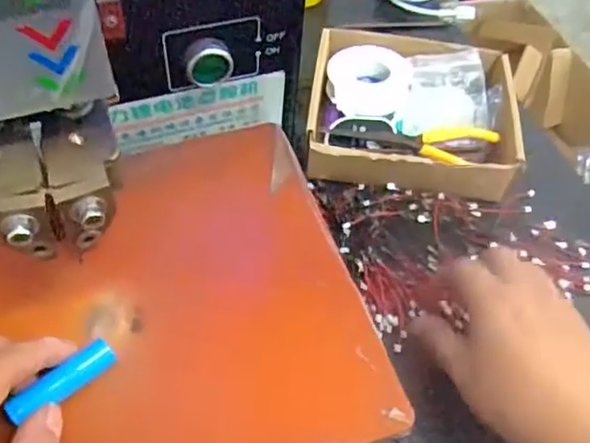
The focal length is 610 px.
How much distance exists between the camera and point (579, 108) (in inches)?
42.68

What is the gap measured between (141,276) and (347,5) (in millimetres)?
456

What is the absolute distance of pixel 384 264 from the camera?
45.2 centimetres

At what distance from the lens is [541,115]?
1.080 meters

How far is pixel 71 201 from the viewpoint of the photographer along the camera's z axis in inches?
8.71

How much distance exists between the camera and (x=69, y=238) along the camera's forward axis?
0.236 m

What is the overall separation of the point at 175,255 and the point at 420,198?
24.2 cm

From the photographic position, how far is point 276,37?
15.18 inches

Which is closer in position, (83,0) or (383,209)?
(83,0)

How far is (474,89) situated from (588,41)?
145.7 centimetres

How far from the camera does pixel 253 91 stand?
41.4 centimetres

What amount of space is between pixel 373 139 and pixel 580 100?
747 mm

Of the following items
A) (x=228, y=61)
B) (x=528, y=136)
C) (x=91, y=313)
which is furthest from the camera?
(x=528, y=136)

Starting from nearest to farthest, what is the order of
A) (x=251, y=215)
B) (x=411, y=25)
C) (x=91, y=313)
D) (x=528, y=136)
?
1. (x=91, y=313)
2. (x=251, y=215)
3. (x=528, y=136)
4. (x=411, y=25)

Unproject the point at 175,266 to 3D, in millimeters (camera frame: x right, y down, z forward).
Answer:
(-62, 23, 317)

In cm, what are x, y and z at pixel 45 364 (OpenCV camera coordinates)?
(-10.6, 6.1, 25.7)

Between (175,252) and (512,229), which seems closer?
(175,252)

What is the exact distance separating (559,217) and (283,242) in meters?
0.281

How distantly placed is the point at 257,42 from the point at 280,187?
10.1 cm

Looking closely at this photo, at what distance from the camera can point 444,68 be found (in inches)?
20.16

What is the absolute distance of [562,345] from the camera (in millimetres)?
327

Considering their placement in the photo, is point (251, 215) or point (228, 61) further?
point (228, 61)

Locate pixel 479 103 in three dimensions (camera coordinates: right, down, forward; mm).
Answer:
(155, -99, 511)
